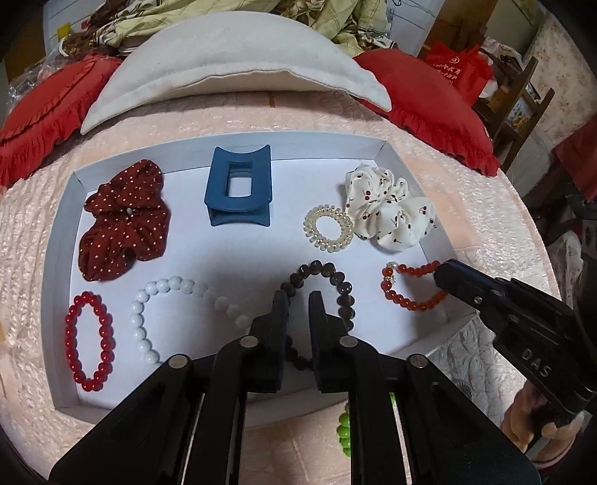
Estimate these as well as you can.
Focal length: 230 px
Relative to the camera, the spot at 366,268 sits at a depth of 18 cm.
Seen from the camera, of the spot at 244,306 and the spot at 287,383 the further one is the spot at 244,306.
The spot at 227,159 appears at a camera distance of 17 cm.
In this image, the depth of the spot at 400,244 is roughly 17 cm.
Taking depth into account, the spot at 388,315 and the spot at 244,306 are 11 cm apart.
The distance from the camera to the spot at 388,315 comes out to 17 cm.
